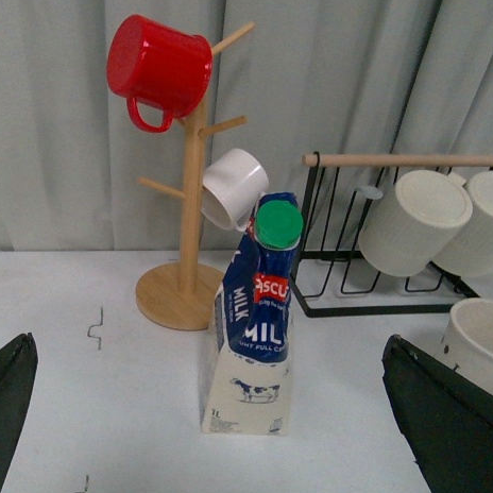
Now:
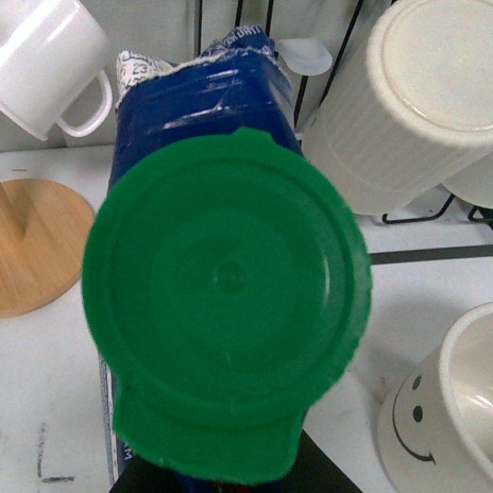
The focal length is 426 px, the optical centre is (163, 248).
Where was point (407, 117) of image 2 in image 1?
[417, 216]
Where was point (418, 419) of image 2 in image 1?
[446, 351]
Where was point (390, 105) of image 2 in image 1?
[409, 212]
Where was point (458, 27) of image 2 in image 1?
[430, 185]
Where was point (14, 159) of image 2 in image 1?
[168, 253]
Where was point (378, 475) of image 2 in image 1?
hidden
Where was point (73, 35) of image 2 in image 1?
[259, 181]
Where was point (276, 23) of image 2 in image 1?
[338, 183]
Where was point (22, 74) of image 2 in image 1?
[237, 195]
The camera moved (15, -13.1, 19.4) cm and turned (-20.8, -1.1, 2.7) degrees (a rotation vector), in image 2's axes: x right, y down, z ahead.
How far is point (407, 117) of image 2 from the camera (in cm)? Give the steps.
Same point in image 1: (417, 216)
Lens distortion: small
With the camera's turn undone = (417, 216) rotated by (20.8, 1.1, -2.7) degrees = (451, 33)
Disparity in y = 33 - 117 = -84 px
Pixels from centre = 33 - 248 = -215 px
Depth = (focal length × move down - pixels from centre × move ahead) / disparity = (426 × (-13.1) - (-215) × 19.4) / (-84) = (-5580.6 - (-4171)) / (-84) = -1409.6 / (-84) = 16.8 cm
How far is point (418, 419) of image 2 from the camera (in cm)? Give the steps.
Same point in image 1: (446, 351)
Lens distortion: small
With the camera's turn undone = (446, 351) rotated by (20.8, 1.1, -2.7) degrees = (454, 181)
Disparity in y = 181 - 419 = -238 px
Pixels from centre = 181 - 248 = -67 px
Depth = (focal length × move down - pixels from centre × move ahead) / disparity = (426 × (-13.1) - (-67) × 19.4) / (-238) = (-5580.6 - (-1299.8)) / (-238) = -4280.8 / (-238) = 18.0 cm
